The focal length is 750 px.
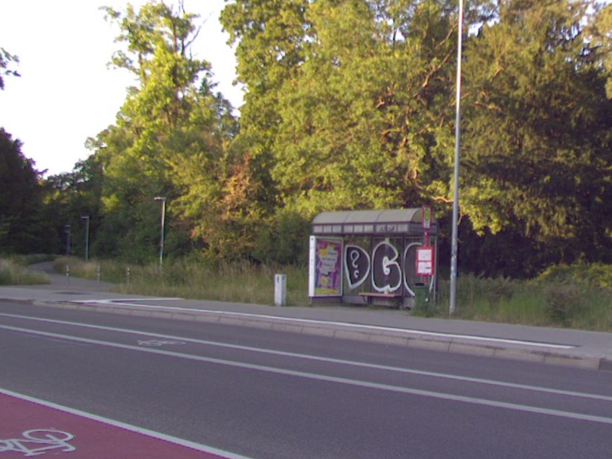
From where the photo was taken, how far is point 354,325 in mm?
17087

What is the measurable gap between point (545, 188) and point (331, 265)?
23.2 metres

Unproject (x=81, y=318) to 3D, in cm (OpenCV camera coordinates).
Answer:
(-581, 228, 2068)

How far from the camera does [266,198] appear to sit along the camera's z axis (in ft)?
137

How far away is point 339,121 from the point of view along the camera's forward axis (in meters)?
41.2

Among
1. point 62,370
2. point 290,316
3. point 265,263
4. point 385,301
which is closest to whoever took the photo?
point 62,370

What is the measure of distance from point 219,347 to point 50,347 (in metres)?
2.79

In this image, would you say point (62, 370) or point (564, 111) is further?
point (564, 111)

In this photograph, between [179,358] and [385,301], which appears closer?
[179,358]

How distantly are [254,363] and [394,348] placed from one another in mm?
3442

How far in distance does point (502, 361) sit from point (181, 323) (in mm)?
9565

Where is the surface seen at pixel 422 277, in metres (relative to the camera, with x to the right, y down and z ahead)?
(3.20, 1.26, 20.12)

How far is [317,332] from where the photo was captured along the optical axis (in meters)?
16.3

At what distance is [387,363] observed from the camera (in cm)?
1197

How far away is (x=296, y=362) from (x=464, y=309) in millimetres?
9494

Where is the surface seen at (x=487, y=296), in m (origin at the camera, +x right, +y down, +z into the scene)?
(4.75, 1.70, 19.29)

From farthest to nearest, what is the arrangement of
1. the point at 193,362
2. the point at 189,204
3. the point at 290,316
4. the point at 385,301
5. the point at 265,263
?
1. the point at 189,204
2. the point at 265,263
3. the point at 385,301
4. the point at 290,316
5. the point at 193,362

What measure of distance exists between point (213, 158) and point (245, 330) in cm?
2458

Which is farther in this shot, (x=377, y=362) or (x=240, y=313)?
(x=240, y=313)

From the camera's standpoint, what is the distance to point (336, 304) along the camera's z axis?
24501mm

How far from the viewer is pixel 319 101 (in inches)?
1448

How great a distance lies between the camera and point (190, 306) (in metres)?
24.2

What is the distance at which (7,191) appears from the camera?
64.7m
